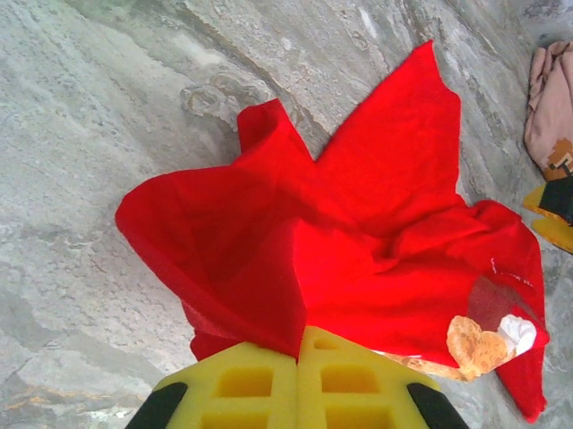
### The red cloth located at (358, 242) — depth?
28.6 centimetres

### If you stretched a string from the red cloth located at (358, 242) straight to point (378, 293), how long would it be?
4.3 centimetres

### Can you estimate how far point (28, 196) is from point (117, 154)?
5.2 centimetres

